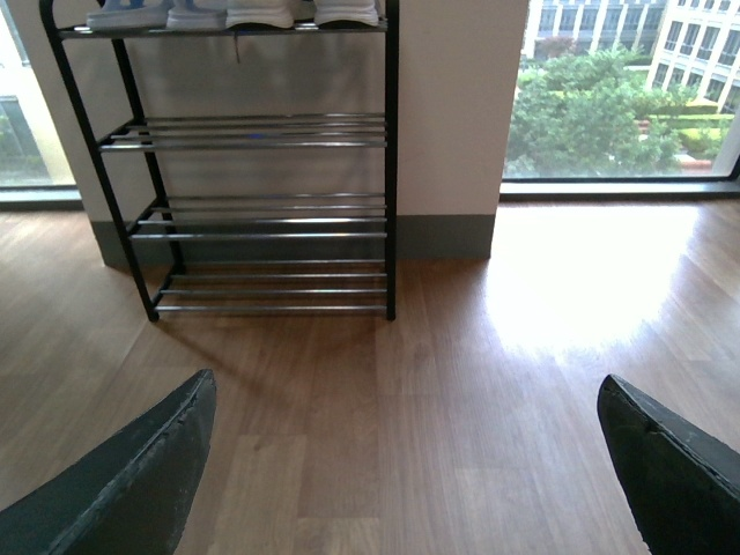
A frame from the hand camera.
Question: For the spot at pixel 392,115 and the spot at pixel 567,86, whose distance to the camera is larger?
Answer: spot at pixel 567,86

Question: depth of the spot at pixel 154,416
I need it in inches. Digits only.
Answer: 3.1

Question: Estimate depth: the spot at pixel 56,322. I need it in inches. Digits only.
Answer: 38.2

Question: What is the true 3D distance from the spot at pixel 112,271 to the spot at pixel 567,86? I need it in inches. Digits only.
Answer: 52.1

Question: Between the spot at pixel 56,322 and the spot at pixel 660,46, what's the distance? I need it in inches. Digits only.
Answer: 65.3

